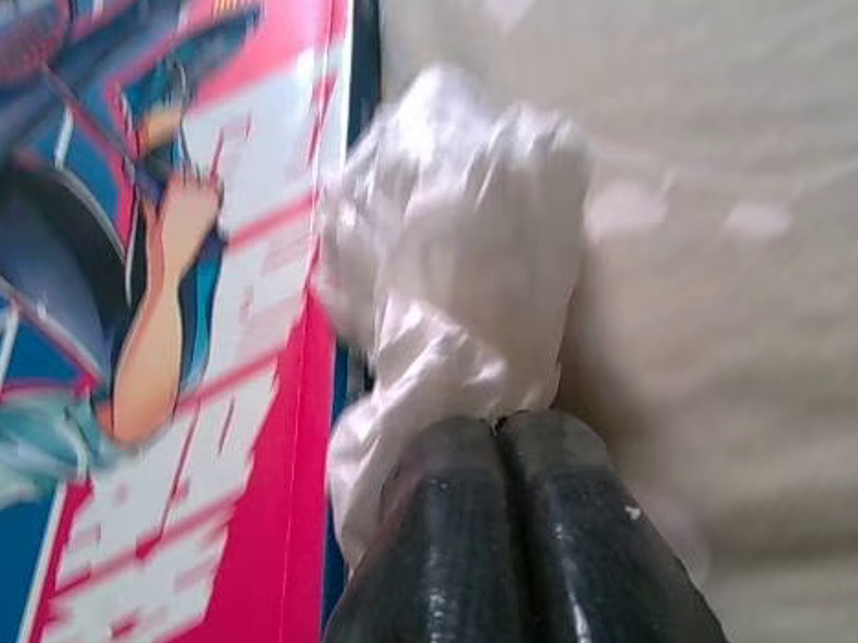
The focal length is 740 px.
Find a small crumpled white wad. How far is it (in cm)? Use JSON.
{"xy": [463, 247], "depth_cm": 10.8}
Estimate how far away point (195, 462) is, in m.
0.12
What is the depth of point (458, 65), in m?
0.16
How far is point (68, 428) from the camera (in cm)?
13.3
